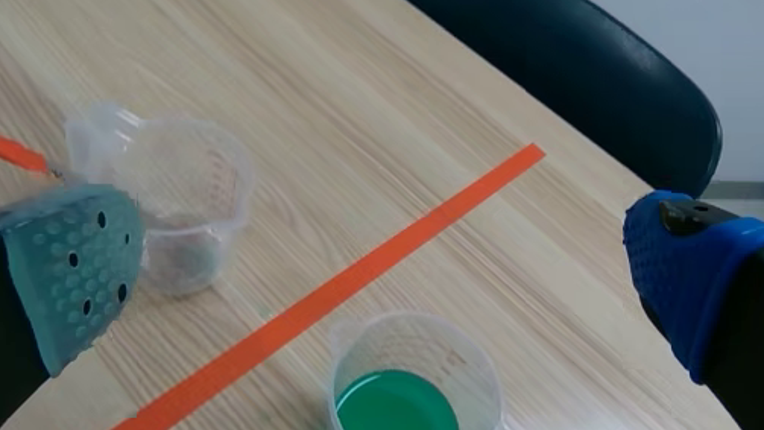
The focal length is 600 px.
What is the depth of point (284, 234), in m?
0.443
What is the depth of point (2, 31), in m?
0.496
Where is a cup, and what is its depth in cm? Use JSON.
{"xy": [183, 167], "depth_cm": 40.4}
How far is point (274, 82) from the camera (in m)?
0.547
